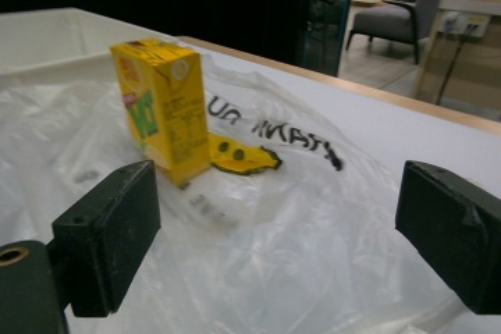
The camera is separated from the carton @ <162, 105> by 21.8 cm.
